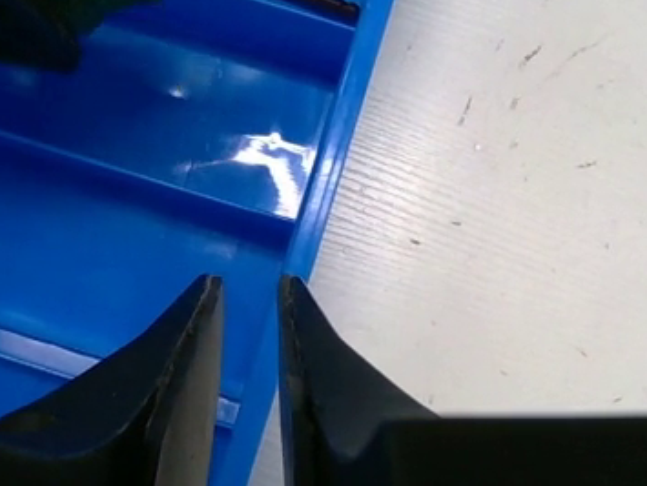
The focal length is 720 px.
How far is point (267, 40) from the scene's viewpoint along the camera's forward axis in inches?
12.68

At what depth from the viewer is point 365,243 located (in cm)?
34.1

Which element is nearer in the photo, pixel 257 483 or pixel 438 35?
pixel 257 483

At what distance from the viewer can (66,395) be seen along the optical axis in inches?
3.30

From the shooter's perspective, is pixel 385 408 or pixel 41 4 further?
pixel 41 4

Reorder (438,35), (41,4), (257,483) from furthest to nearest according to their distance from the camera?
(438,35) > (257,483) > (41,4)

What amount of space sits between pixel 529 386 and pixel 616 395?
42mm

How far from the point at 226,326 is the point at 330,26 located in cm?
14.1

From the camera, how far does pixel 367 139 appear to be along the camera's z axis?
0.344 metres

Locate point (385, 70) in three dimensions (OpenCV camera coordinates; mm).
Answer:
(30, -85, 347)

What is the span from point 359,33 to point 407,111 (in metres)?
0.090

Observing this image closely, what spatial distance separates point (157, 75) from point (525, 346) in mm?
217

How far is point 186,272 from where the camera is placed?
328mm

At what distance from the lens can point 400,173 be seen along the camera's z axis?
13.55 inches

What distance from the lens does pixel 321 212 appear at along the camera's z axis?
10.09 inches

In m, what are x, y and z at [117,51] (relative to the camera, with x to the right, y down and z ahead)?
(-0.099, -0.092, 0.334)

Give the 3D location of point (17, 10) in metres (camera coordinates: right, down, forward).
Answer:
(-0.093, -0.071, 0.207)

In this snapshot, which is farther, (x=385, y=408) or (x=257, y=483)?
(x=257, y=483)

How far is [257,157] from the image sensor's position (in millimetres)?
336

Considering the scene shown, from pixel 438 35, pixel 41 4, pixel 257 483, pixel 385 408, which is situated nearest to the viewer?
pixel 385 408

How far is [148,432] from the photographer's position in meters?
0.072

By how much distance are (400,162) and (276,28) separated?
0.088 metres

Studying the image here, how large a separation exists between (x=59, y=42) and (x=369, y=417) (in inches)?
7.68
